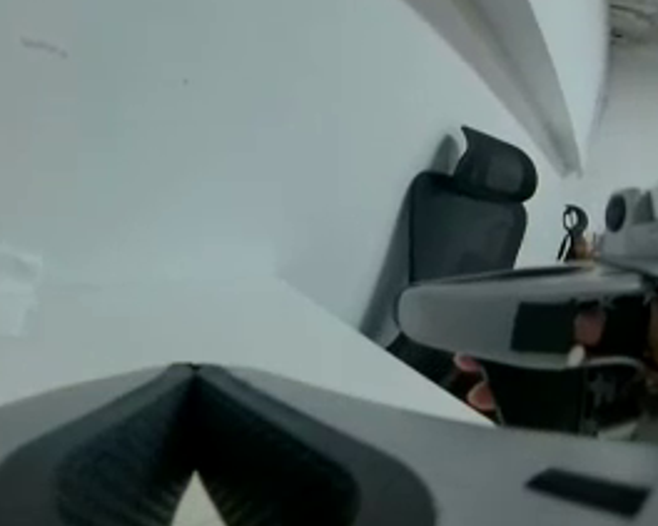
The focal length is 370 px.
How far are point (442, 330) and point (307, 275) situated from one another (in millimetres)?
604

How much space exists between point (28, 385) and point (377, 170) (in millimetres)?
726

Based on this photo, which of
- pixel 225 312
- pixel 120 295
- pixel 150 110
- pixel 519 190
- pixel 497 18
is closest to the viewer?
pixel 150 110

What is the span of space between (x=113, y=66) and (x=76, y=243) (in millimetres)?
215

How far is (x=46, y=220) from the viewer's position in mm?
334

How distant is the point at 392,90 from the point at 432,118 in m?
0.22

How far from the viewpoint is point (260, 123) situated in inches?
20.11

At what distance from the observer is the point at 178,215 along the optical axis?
0.47 meters

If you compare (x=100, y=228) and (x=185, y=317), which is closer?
(x=100, y=228)

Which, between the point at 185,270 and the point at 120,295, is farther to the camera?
the point at 185,270

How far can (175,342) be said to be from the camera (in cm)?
40.0

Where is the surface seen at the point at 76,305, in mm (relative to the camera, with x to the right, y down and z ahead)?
(-281, 61, 369)

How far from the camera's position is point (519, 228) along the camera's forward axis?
47.61 inches

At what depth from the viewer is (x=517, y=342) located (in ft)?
0.52

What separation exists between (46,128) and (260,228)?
0.37 meters

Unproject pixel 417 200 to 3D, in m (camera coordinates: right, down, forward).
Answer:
(0.217, -0.146, 0.940)

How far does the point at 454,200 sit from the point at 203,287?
74.1 cm

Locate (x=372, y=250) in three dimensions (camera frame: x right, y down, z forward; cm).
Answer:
(10.4, -2.9, 93.9)

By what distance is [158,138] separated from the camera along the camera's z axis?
1.304 ft

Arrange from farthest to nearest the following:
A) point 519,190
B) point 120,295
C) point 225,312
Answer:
1. point 519,190
2. point 225,312
3. point 120,295

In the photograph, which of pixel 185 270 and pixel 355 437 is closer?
pixel 355 437

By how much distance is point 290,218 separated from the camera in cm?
65.2

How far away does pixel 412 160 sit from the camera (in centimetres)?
91.3
